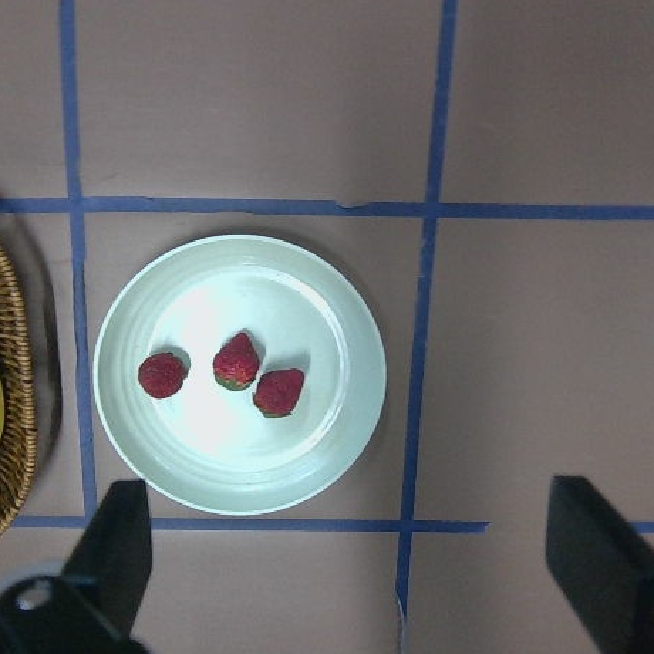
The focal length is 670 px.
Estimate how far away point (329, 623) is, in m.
0.53
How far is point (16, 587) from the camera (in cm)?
9.9
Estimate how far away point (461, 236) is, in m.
0.45
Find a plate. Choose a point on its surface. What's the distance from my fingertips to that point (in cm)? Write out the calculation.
Where the fingertips would meet: at (348, 497), depth ≈ 15.9 cm
Plate: at (317, 296), depth ≈ 44.6 cm
Forward = object depth - fingertip depth = 44.6 - 15.9 = 28.7 cm
Right of the fingertips ≈ 0.0 cm
Down from the fingertips ≈ -6.5 cm
Total distance = √(forward² + right² + down²) = √(28.7² + 0.0² + (-6.5)²) = 29.4 cm
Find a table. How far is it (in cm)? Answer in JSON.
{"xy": [572, 353], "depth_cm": 47.0}
